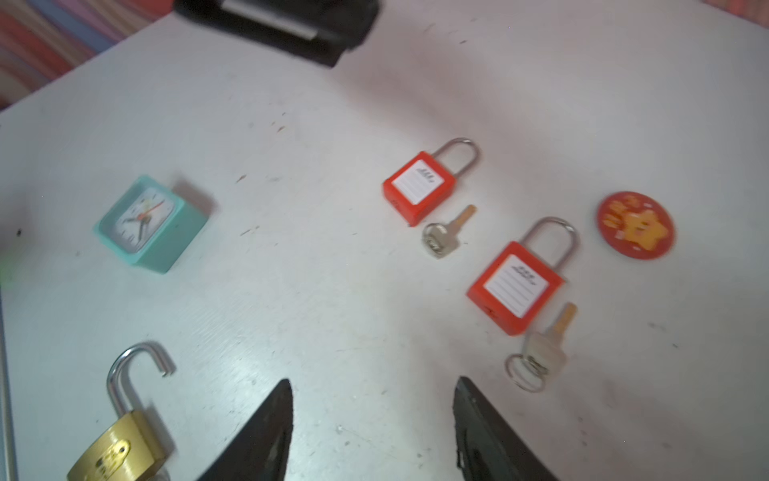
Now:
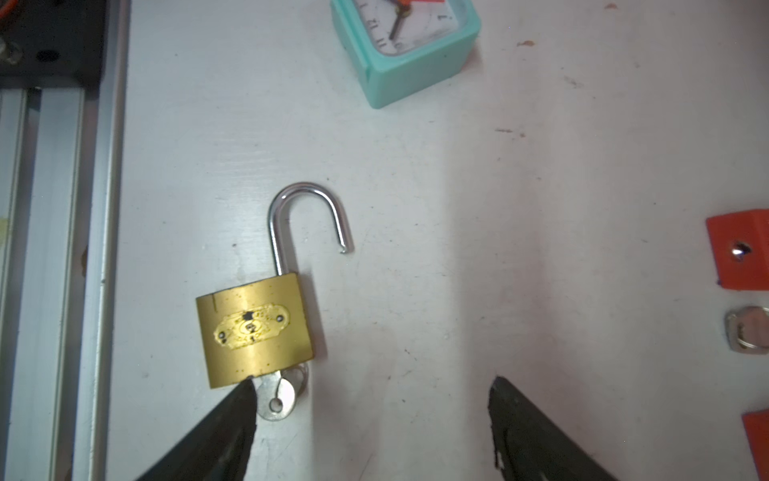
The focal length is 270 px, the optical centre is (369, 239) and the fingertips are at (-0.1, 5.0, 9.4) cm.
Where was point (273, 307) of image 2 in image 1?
[116, 445]
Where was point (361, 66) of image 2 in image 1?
[130, 264]
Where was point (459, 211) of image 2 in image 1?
[235, 297]
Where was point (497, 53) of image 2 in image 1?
[226, 194]
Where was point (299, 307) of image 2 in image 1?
[136, 433]
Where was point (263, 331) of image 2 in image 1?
[111, 466]
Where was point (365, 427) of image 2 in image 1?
out of view
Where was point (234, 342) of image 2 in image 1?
out of view
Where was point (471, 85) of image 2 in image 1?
[218, 221]
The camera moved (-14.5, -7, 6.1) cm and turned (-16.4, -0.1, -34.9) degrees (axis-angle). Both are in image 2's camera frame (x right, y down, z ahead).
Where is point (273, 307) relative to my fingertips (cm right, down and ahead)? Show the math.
In image 1: (116, 445)
Lens distortion: small
With the camera's turn undone = (116, 445) rotated by (16.4, 0.1, 34.9) degrees = (92, 190)
Disparity in x = 92 - 273 = -181 px
Pixels from centre = 92 - 369 = -277 px
Depth = (focal length * move right - pixels from centre * move ahead) / disparity = (270 * (-14.5) - (-277) * 6.1) / (-181) = (-3915 - (-1689.7)) / (-181) = -2225.3 / (-181) = 12.3 cm
Right of the camera ~ -4.4 cm
Down from the camera ~ 2.9 cm
Offset = (right, down, depth) - fingertips = (-4.4, 2.9, 12.3) - (-0.1, 5.0, 9.4) = (-4.3, -2.1, 2.9) cm
Would closing now pinch that exact spot? no
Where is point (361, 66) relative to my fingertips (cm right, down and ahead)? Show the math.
In image 1: (130, 264)
Lens distortion: small
With the camera's turn undone = (130, 264) rotated by (16.4, 0.1, 34.9) degrees = (164, 34)
Disparity in x = 164 - 361 = -197 px
Pixels from centre = 164 - 369 = -205 px
Depth = (focal length * move right - pixels from centre * move ahead) / disparity = (270 * (-14.5) - (-205) * 6.1) / (-197) = (-3915 - (-1250.5)) / (-197) = -2664.5 / (-197) = 13.5 cm
Right of the camera ~ -0.4 cm
Down from the camera ~ -8.1 cm
Offset = (right, down, depth) - fingertips = (-0.4, -8.1, 13.5) - (-0.1, 5.0, 9.4) = (-0.3, -13.1, 4.1) cm
Would closing now pinch that exact spot? no
